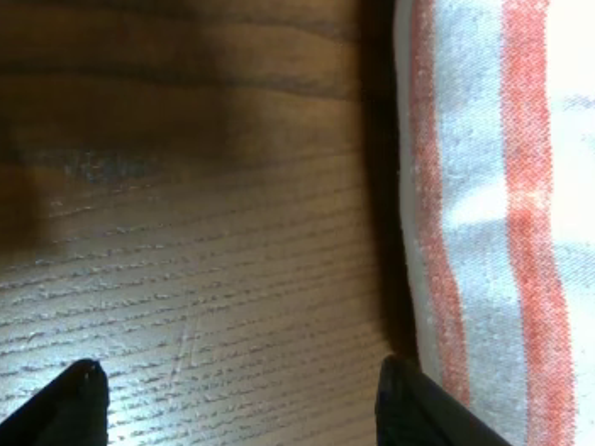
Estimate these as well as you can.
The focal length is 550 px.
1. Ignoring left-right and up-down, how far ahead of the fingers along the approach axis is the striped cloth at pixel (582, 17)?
6.3 centimeters
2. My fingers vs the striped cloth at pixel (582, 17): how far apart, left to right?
right: 8.3 centimeters
